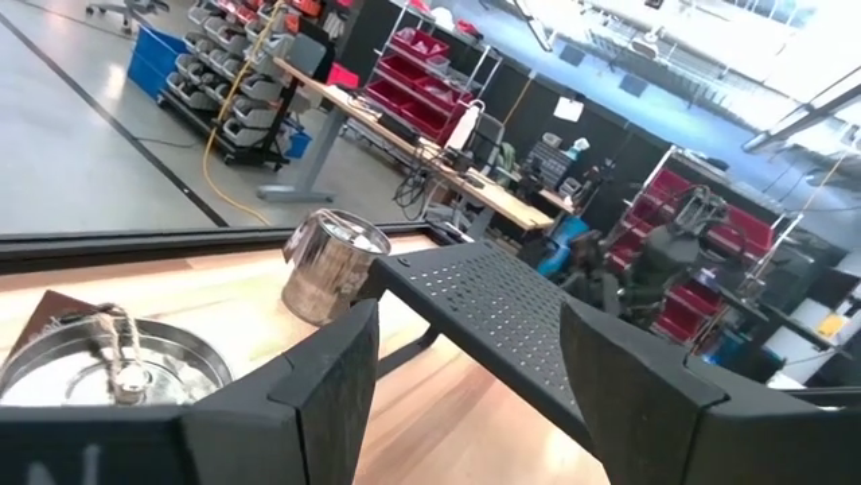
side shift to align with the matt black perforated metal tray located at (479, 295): right 0.8 inches
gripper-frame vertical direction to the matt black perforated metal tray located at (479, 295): down
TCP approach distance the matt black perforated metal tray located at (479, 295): 6.6 inches
